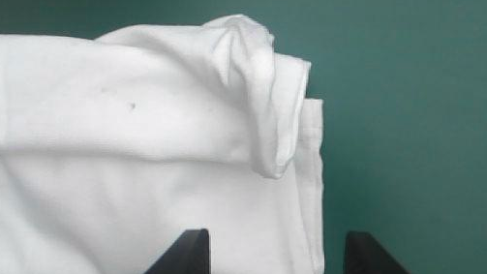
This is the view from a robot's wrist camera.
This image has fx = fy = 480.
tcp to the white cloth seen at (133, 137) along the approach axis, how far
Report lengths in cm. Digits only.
10.6
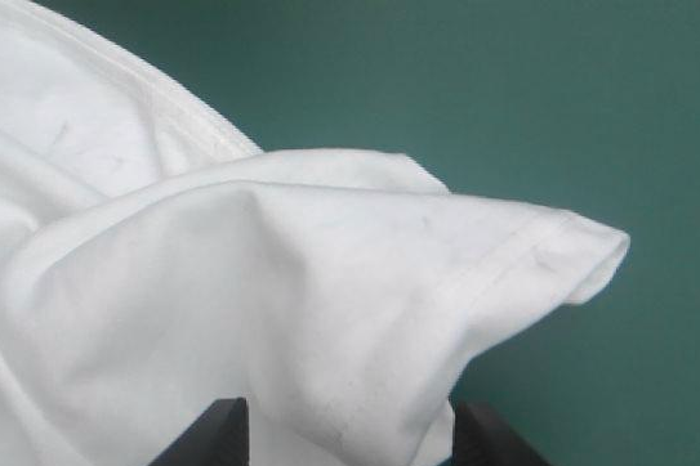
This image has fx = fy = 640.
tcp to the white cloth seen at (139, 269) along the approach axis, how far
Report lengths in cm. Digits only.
3.8
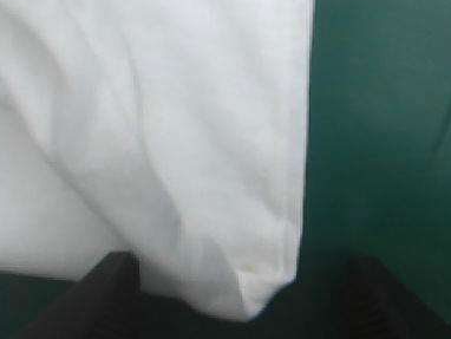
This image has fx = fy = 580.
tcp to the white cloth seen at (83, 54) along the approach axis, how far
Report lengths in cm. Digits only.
0.9
